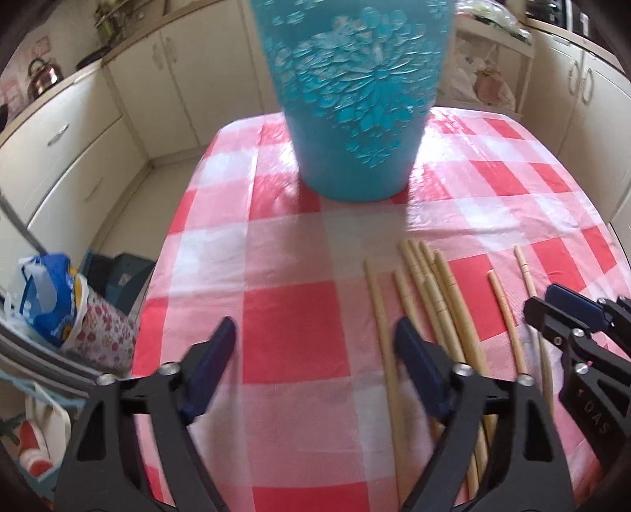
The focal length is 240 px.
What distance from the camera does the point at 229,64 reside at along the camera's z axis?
0.699 meters

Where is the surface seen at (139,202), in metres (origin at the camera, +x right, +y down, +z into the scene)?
(-0.875, -0.267, 0.965)

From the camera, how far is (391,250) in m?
0.152

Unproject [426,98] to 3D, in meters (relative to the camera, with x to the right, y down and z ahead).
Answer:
(0.068, -0.095, 0.112)

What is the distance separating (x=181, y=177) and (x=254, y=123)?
959mm

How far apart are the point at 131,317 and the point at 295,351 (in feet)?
2.556

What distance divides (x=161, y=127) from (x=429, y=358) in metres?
1.352

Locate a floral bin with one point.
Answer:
[102,331]

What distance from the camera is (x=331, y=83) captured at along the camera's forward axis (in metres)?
0.103

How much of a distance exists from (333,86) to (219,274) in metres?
0.133

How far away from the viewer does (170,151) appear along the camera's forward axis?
3.442 ft

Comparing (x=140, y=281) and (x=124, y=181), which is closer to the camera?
(x=140, y=281)

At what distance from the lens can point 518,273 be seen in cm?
12.8

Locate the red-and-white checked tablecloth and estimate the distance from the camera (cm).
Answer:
(284, 315), 13.2 cm

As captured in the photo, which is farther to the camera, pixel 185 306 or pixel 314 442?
pixel 185 306

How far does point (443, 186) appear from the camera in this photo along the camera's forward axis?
7.25 inches

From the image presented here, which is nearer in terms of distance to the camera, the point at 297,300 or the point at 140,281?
the point at 297,300

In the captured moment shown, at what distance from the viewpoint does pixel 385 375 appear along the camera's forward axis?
108 mm

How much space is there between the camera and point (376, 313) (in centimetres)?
12.8
